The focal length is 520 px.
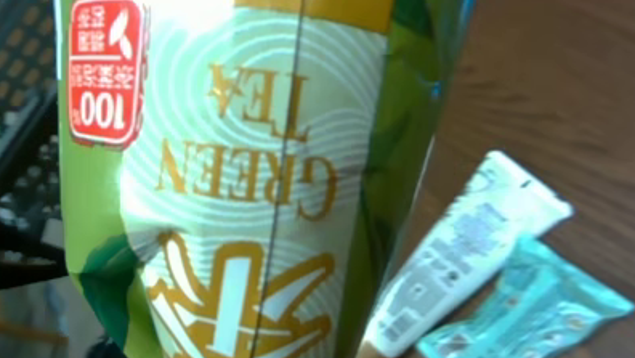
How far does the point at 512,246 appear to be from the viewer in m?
0.434

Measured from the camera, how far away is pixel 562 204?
443 mm

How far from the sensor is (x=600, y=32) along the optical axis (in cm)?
48.6

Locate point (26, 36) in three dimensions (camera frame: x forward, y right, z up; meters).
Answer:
(0.636, -0.380, 0.188)

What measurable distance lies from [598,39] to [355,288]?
0.497 metres

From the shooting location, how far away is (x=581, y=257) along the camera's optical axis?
42.5 centimetres

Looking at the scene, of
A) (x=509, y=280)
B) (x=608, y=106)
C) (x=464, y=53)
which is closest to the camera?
(x=509, y=280)

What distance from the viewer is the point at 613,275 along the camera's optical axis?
0.410 m

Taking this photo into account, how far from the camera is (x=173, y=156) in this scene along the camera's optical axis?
59 millimetres

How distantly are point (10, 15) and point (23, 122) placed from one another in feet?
0.971

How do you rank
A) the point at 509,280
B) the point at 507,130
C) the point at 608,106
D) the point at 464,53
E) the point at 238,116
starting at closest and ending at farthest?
the point at 238,116
the point at 509,280
the point at 608,106
the point at 507,130
the point at 464,53

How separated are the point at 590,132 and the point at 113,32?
46.7 cm

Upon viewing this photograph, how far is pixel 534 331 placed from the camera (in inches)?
15.56

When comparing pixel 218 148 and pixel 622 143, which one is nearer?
pixel 218 148

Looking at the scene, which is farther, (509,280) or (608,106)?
(608,106)

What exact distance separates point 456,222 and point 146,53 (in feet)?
1.358

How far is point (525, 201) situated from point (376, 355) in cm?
17.4

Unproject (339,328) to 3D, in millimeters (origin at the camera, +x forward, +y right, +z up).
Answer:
(67, 3, -19)

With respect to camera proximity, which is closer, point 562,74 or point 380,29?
point 380,29

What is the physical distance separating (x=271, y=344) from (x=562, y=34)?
20.32 inches

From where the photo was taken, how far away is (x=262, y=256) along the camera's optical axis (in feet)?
0.198

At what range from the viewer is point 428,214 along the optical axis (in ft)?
1.649

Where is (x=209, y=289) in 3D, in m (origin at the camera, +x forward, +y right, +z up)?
(0.061, -0.013, -0.013)
